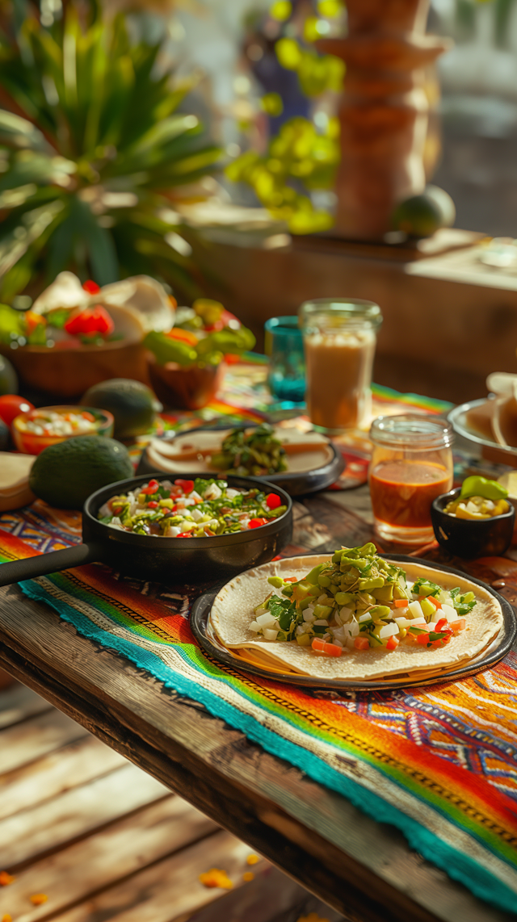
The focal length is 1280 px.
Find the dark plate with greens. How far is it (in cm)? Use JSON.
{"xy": [258, 459], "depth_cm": 121.3}
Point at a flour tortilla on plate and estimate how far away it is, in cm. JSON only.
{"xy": [350, 662], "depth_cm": 91.0}
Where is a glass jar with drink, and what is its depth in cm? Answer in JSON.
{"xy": [339, 361], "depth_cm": 140.9}
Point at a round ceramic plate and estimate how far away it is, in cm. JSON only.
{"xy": [281, 480], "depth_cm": 120.1}
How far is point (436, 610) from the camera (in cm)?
94.4
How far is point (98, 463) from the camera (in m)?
1.18
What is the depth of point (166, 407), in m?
1.56
